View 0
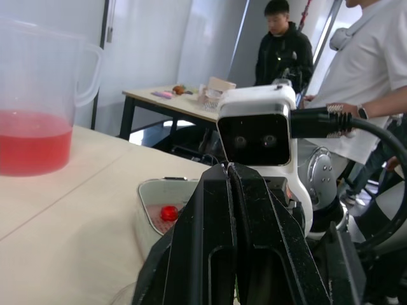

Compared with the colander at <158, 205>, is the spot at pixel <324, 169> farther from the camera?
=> no
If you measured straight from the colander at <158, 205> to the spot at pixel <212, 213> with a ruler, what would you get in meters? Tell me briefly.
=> Looks like 0.375 meters.
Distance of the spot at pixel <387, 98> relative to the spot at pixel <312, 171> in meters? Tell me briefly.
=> approx 0.843 meters
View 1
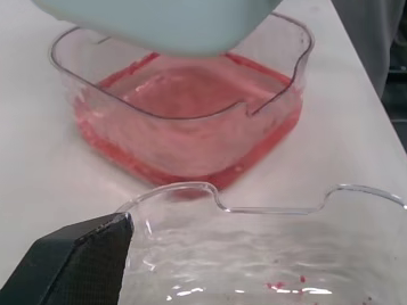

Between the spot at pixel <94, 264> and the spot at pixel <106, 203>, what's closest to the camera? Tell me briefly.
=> The spot at pixel <94, 264>, I think.
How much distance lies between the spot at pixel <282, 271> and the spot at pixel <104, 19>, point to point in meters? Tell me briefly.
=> approx 0.179 meters
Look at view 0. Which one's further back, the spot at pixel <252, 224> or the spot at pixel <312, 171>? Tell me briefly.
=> Probably the spot at pixel <312, 171>.
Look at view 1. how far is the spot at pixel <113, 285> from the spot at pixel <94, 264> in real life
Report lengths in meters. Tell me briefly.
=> 0.012 meters
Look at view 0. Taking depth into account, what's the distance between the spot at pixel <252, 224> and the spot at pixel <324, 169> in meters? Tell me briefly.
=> approx 0.210 meters
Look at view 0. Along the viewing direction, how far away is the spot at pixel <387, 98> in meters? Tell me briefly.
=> Roughly 0.856 meters from the viewpoint.
